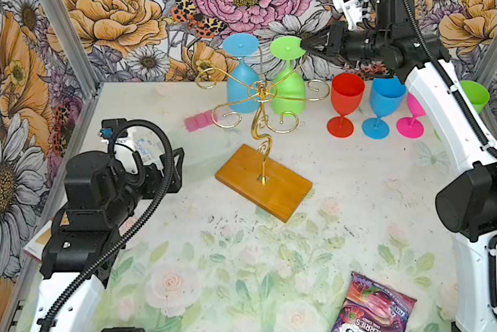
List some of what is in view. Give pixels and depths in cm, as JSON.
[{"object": "purple Fox's candy bag", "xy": [368, 329], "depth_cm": 78.6}]
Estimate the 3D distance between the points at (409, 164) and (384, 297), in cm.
36.4
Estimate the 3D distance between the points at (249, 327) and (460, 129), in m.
0.557
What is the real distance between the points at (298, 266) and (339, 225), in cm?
14.1
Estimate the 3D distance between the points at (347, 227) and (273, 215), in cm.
17.4
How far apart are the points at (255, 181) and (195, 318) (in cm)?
33.1
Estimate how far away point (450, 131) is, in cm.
59.8
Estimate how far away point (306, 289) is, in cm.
85.8
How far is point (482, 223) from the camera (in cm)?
59.8
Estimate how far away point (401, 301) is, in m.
0.824
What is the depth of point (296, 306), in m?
0.839
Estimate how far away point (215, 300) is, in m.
0.851
